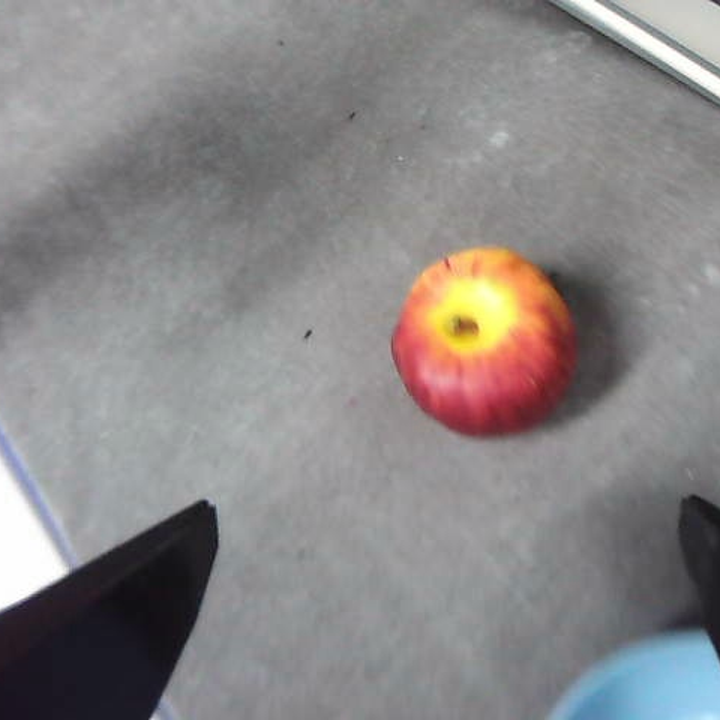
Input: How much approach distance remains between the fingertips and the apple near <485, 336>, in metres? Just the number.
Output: 0.127
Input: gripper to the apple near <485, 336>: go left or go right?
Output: right
